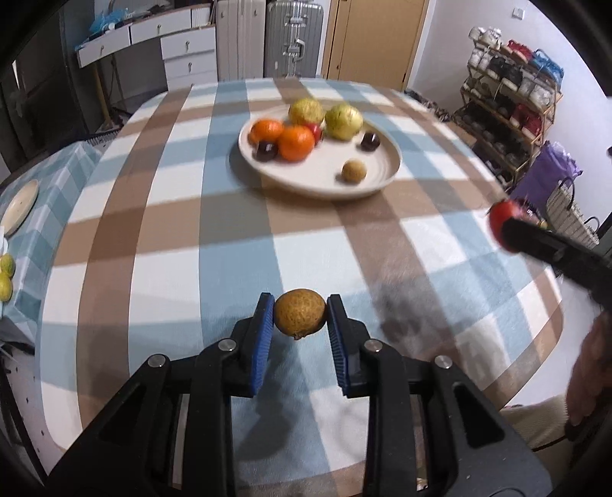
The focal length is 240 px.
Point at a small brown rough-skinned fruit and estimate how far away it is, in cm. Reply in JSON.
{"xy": [300, 312], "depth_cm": 11.1}
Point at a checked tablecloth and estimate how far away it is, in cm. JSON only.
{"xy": [180, 252], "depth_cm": 18.6}
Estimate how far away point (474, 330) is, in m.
0.163
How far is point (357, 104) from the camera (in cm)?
41.4
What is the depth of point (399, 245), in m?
0.213
